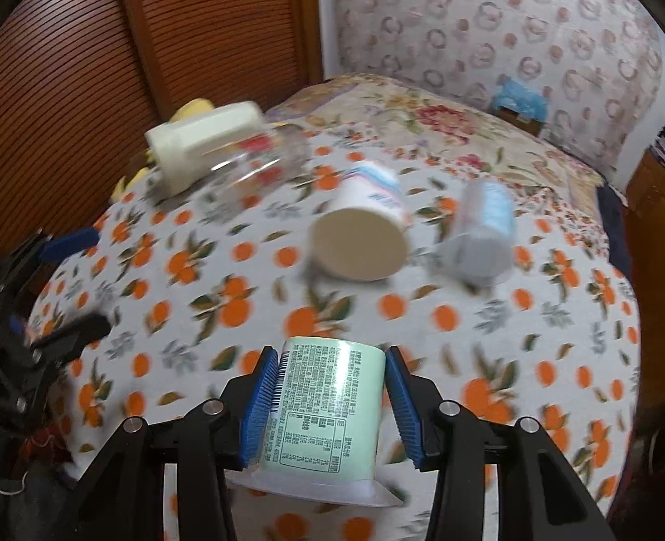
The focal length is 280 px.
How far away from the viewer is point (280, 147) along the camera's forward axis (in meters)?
0.260

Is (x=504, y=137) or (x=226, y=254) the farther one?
(x=504, y=137)

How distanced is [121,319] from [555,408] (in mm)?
388

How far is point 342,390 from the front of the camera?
0.307 feet

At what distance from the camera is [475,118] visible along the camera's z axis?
0.984 m

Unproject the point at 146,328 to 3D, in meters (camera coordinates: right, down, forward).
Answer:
(-0.164, 0.049, 0.202)

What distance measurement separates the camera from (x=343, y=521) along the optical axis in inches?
4.73

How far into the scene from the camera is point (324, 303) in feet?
0.690

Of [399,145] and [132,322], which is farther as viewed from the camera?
[399,145]

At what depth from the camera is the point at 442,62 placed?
142.5cm

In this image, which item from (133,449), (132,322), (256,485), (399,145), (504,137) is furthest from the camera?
(504,137)

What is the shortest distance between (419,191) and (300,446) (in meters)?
0.266

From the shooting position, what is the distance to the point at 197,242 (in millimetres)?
255

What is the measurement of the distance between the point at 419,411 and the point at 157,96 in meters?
0.976

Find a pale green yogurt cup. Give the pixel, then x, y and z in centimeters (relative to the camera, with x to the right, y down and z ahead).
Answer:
[323, 410], at (-0.3, 4.9, 8.9)

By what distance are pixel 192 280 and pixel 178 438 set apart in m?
0.188

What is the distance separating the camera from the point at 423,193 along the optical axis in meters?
0.278

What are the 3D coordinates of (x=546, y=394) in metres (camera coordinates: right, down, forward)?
(0.168, 0.094, 0.153)
